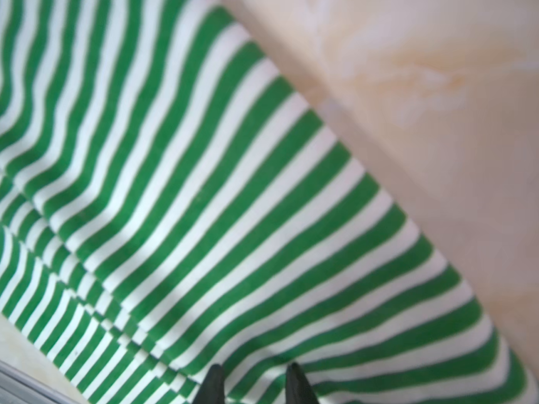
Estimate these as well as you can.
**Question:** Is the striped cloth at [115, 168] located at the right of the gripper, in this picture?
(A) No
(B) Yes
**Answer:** A

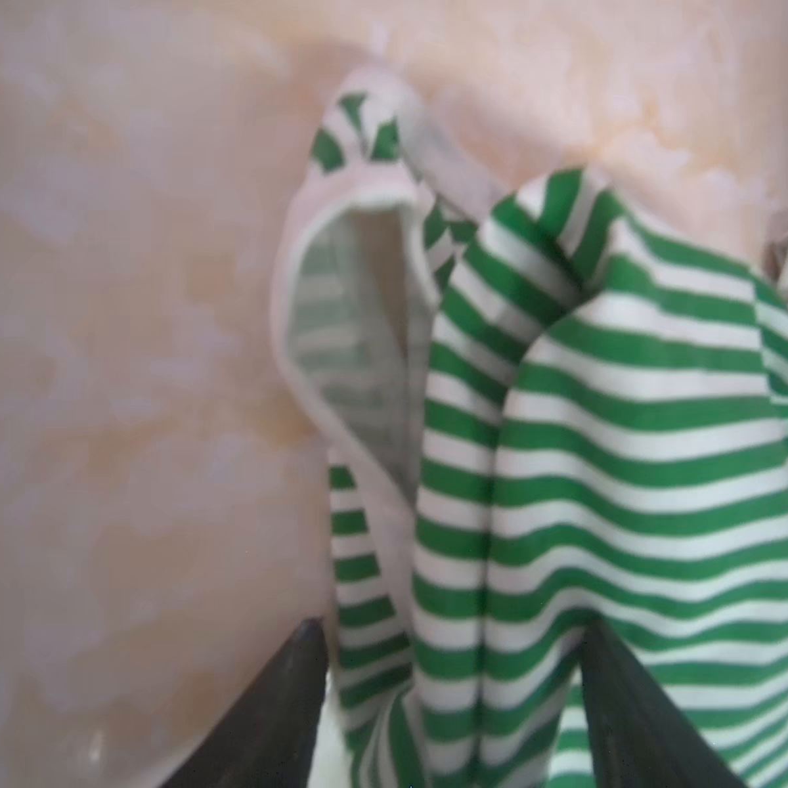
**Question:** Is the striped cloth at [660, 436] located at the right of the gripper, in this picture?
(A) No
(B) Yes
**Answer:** B

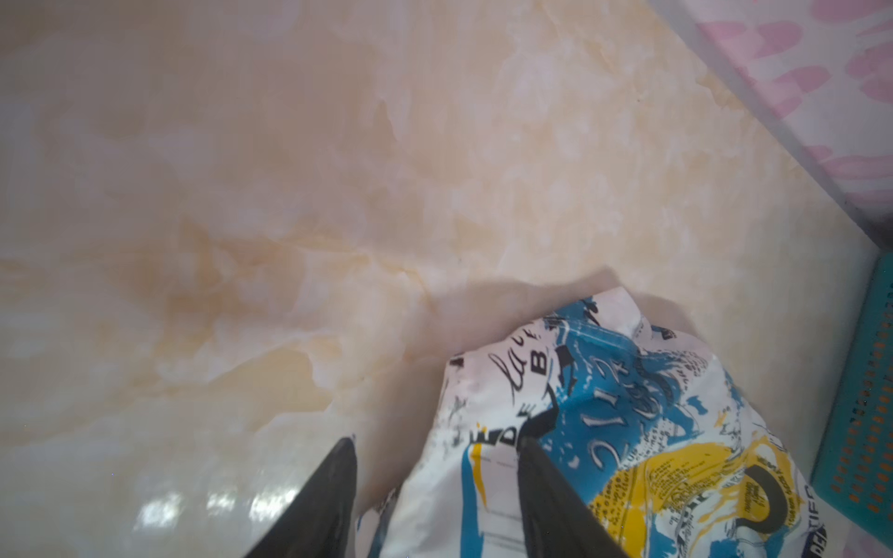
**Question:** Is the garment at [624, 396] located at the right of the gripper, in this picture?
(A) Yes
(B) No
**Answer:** A

